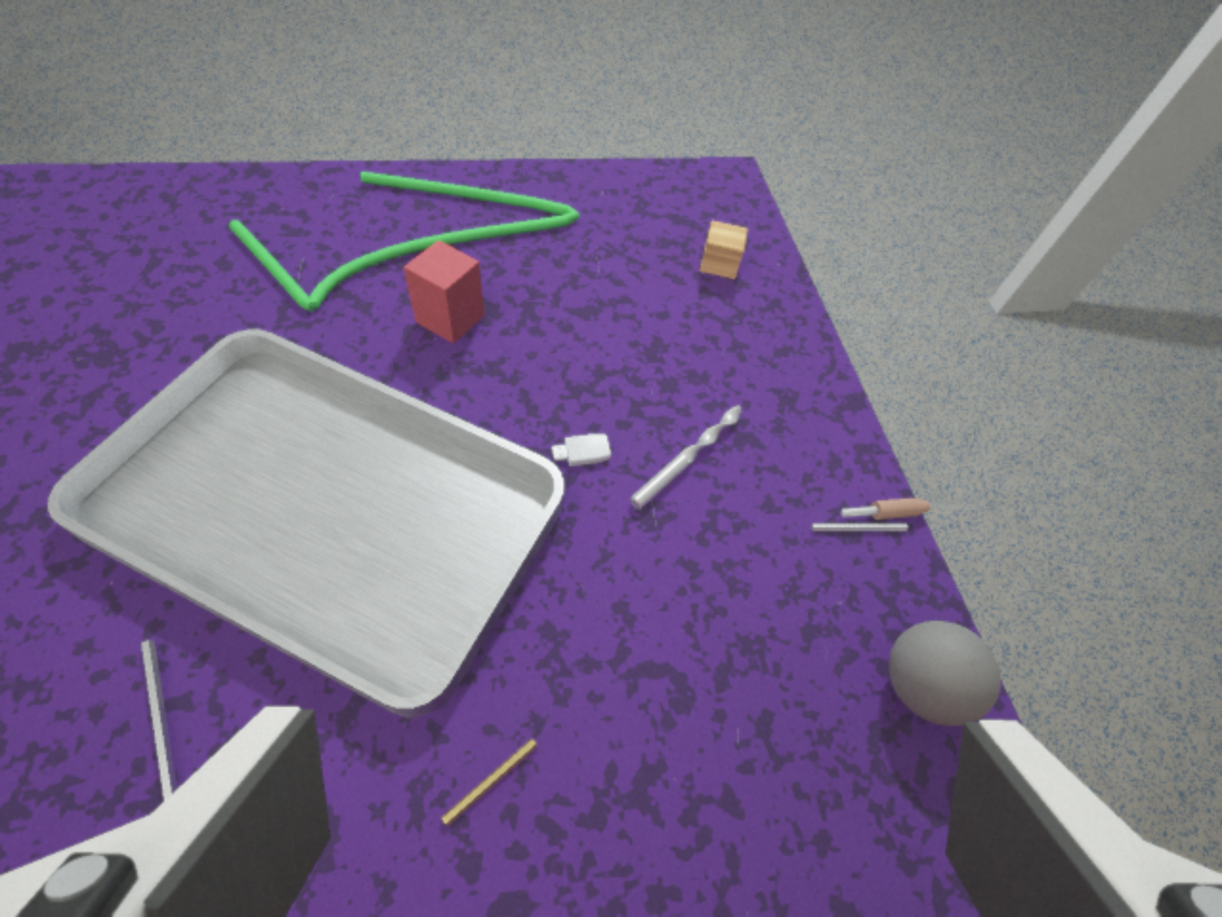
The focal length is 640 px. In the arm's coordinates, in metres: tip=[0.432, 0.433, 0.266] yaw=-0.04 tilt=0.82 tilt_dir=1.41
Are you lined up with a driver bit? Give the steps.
Driver bit: pixel (489, 782)
Going straight down, the gripper lands at: (575, 838)
Error right in the picture ~ -0.033 m
Error up in the picture ~ 0.017 m
Picture right, in the arm's axes = (cos(yaw), sin(yaw)) = (cos(-0.04), sin(-0.04)) = (0.999, -0.040)
Picture up, in the arm's axes = (-sin(yaw), cos(yaw)) = (0.040, 0.999)
Move = error right * picture right + error up * picture up = -0.033 * (0.999, -0.040) + 0.017 * (0.040, 0.999) = (-0.032, 0.018) m
New position = tip + move = (0.432, 0.433) + (-0.032, 0.018) = (0.400, 0.451) m
Distance to move = sqrt((-0.032)**2 + 0.018**2) = 0.037 m
Lined up (within 0.02 m)? 0.037 >= 0.02, so no
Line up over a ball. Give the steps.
Ball: pixel (944, 673)
Going straight down, the gripper lands at: (575, 838)
Error right in the picture ~ 0.134 m
Error up in the picture ~ 0.055 m
Picture right, in the arm's axes = (cos(yaw), sin(yaw)) = (cos(-0.04), sin(-0.04)) = (0.999, -0.040)
Picture up, in the arm's axes = (-sin(yaw), cos(yaw)) = (0.040, 0.999)
Move = error right * picture right + error up * picture up = 0.134 * (0.999, -0.040) + 0.055 * (0.040, 0.999) = (0.136, 0.050) m
New position = tip + move = (0.432, 0.433) + (0.136, 0.050) = (0.568, 0.483) m
Distance to move = sqrt(0.136**2 + 0.050**2) = 0.145 m
Lined up before moving (within 0.02 m)? 0.145 >= 0.02, so no
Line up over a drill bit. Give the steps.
Drill bit: pixel (682, 461)
Going straight down, the gripper lands at: (575, 838)
Error right in the picture ~ 0.045 m
Error up in the picture ~ 0.161 m
Picture right, in the arm's axes = (cos(yaw), sin(yaw)) = (cos(-0.04), sin(-0.04)) = (0.999, -0.040)
Picture up, in the arm's axes = (-sin(yaw), cos(yaw)) = (0.040, 0.999)
Move = error right * picture right + error up * picture up = 0.045 * (0.999, -0.040) + 0.161 * (0.040, 0.999) = (0.051, 0.159) m
New position = tip + move = (0.432, 0.433) + (0.051, 0.159) = (0.483, 0.592) m
Distance to move = sqrt(0.051**2 + 0.159**2) = 0.167 m
Lined up before moving (within 0.02 m)? 0.167 >= 0.02, so no
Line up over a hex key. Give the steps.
Hex key: pixel (159, 719)
Going straight down, the gripper lands at: (575, 838)
Error right in the picture ~ -0.154 m
Error up in the picture ~ 0.034 m
Picture right, in the arm's axes = (cos(yaw), sin(yaw)) = (cos(-0.04), sin(-0.04)) = (0.999, -0.040)
Picture up, in the arm's axes = (-sin(yaw), cos(yaw)) = (0.040, 0.999)
Move = error right * picture right + error up * picture up = -0.154 * (0.999, -0.040) + 0.034 * (0.040, 0.999) = (-0.152, 0.040) m
New position = tip + move = (0.432, 0.433) + (-0.152, 0.040) = (0.280, 0.473) m
Distance to move = sqrt((-0.152)**2 + 0.040**2) = 0.157 m
Lined up before moving (within 0.02 m)? 0.157 >= 0.02, so no
